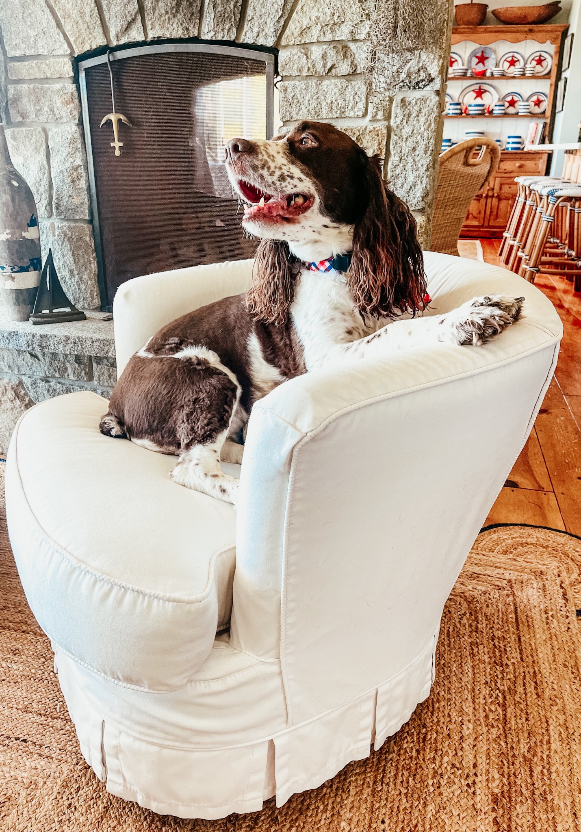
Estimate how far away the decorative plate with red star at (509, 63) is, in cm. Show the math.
Opposite edges: (498, 63), (524, 63)
True span ≈ 32.8 cm
Span in the image = 524 − 498 = 26 px
Focal length ≈ 630 px
Depth = focal length × true span ÷ span in the image = 630 × 32.8 ÷ 26 = 794.8 cm
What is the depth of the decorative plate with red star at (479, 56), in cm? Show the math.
Opposite edges: (467, 59), (496, 59)
True span ≈ 36.2 cm
Span in the image = 496 − 467 = 29 px
Depth = focal length × true span ÷ span in the image = 630 × 36.2 ÷ 29 = 786.4 cm
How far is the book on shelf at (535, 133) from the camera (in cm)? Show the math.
Opposite edges: (534, 122), (527, 149)
True span ≈ 34.4 cm
Span in the image = √((534 − 527)² + (149 − 122)²) = 28 px
Depth = focal length × true span ÷ span in the image = 630 × 34.4 ÷ 28 = 774.0 cm
